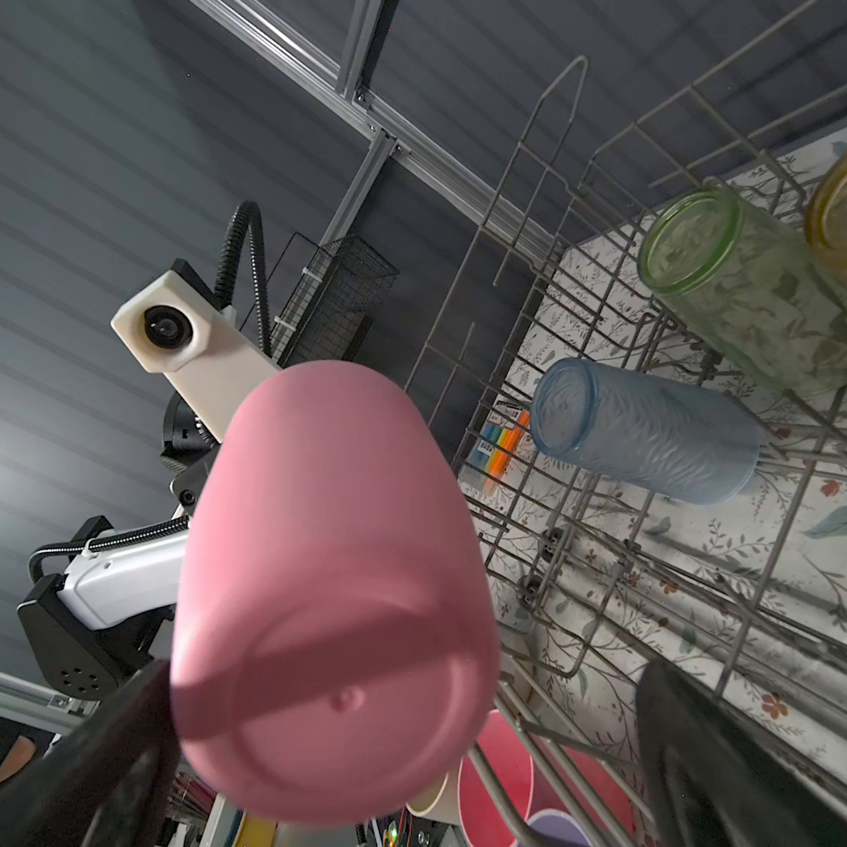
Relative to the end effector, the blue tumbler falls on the right.
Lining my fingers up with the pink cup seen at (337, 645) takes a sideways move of 1 centimeter to the left.
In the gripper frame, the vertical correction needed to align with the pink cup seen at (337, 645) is 2 centimeters up.
